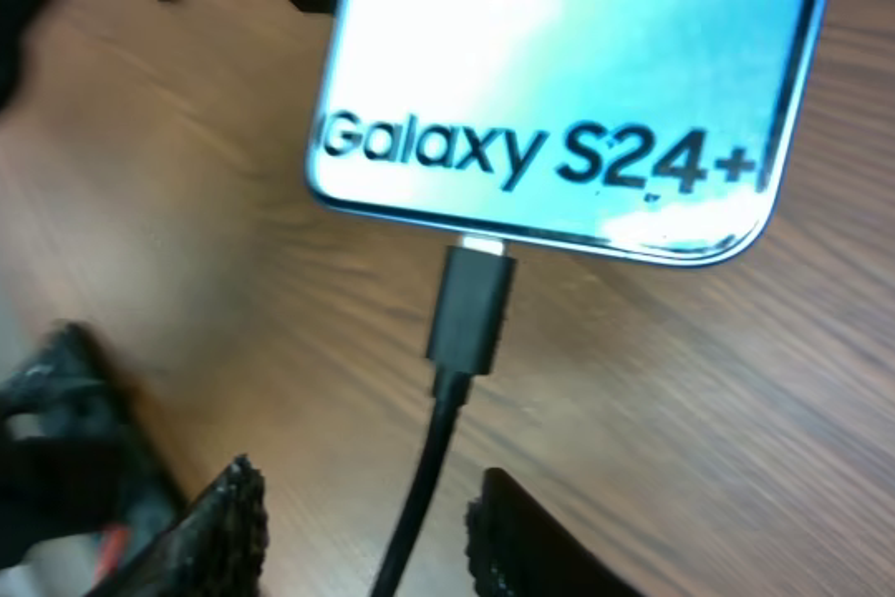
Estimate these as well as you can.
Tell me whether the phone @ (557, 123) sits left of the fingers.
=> no
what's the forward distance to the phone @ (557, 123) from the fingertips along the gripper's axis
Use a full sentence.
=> Depth-wise, along the approach, the phone @ (557, 123) lies in front of the fingers by 10 mm.
